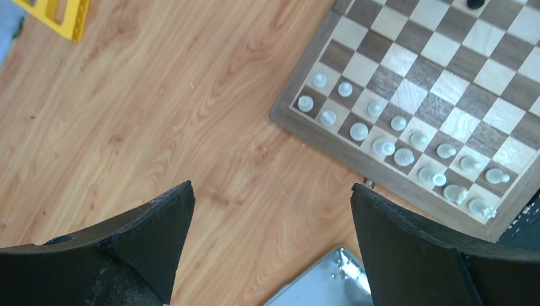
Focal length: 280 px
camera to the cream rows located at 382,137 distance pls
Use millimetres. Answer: 312 mm.
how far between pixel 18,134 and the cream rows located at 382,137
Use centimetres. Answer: 55.7 cm.
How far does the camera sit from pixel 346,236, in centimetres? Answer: 35.0 cm.
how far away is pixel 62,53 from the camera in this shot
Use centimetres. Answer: 41.9 cm.
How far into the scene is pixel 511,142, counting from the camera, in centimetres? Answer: 28.6 cm.
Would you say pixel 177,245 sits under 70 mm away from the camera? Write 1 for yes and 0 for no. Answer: 0
